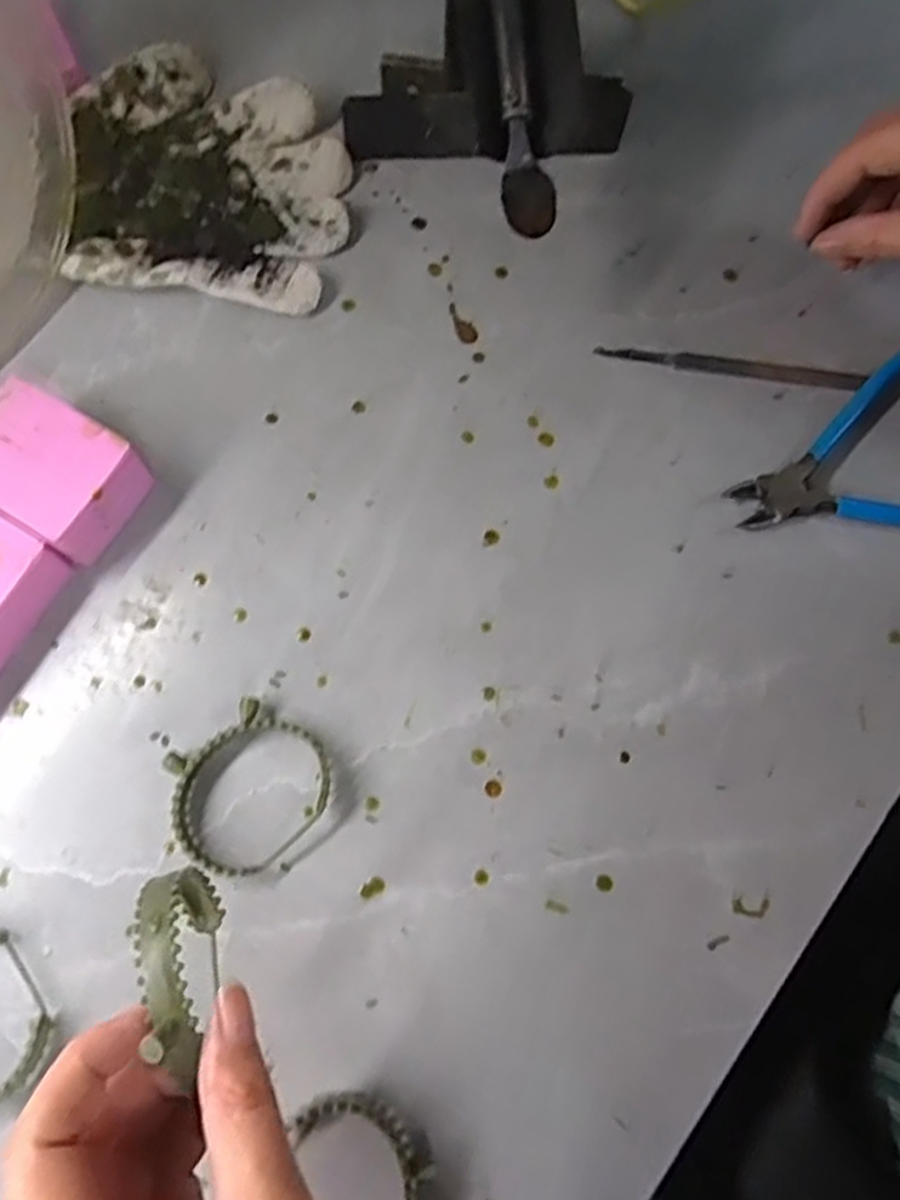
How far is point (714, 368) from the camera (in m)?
0.415
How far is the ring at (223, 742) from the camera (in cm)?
35.3
